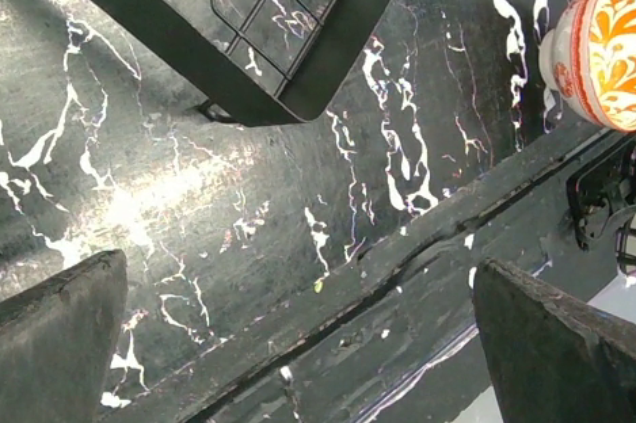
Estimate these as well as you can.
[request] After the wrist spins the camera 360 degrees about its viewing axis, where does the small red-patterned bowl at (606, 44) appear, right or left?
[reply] right
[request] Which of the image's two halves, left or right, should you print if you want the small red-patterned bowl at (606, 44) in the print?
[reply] right
